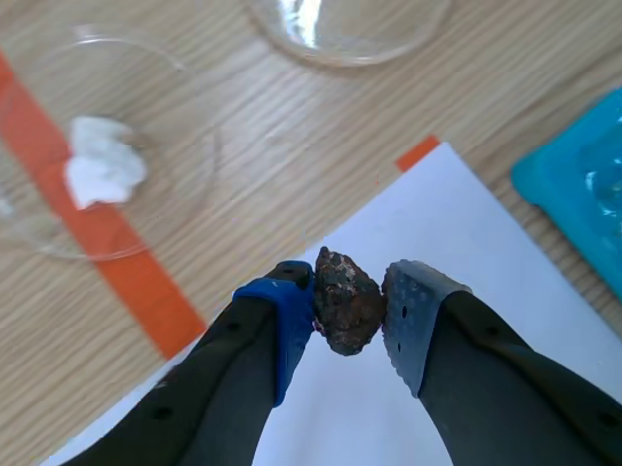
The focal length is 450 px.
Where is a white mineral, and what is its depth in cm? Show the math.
Pixel: (102, 170)
Endpoints: (106, 118), (106, 202)
Span in pixels = 202 - 118 = 84 px
Actual span ≈ 3.2 cm
Depth = focal length × actual span / span in pixels = 450 × 3.2 / 84 = 17.1 cm
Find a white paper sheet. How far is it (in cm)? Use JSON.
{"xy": [398, 444], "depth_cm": 16.3}
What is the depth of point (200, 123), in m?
0.179
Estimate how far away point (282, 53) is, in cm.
18.3
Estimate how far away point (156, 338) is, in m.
0.168
